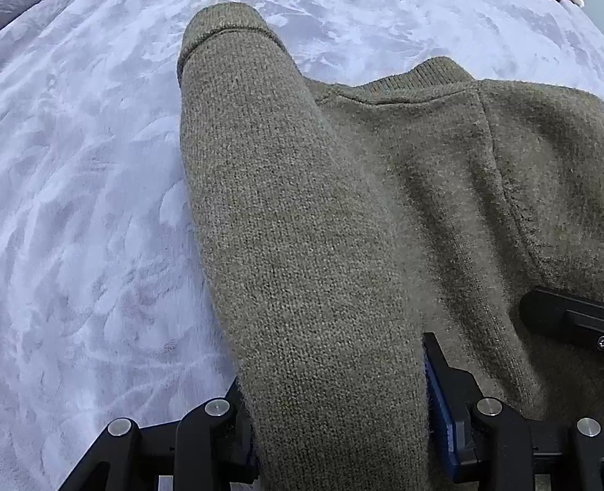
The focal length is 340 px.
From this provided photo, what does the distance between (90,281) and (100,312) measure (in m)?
0.02

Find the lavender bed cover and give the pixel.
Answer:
(48, 209)

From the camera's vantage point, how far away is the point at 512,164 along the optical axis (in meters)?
0.12

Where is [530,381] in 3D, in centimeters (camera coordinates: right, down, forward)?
(8.8, 5.4, 10.4)

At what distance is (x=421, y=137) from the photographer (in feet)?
0.48

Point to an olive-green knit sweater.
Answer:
[378, 220]

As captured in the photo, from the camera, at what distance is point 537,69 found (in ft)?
0.99

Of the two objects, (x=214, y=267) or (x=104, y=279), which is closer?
(x=214, y=267)

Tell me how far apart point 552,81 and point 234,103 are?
40.9 cm

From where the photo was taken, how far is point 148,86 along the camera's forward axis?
0.696 feet

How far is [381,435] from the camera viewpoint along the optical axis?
0.07 metres

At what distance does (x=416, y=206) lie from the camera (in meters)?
0.14

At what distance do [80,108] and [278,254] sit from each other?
222 mm

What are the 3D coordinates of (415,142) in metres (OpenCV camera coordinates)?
(0.052, -0.049, 0.148)

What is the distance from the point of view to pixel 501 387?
0.346 ft

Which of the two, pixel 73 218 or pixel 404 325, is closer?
pixel 404 325

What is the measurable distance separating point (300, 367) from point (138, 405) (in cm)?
10.3

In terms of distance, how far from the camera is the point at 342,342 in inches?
2.96

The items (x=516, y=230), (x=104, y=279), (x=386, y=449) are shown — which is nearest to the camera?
(x=386, y=449)
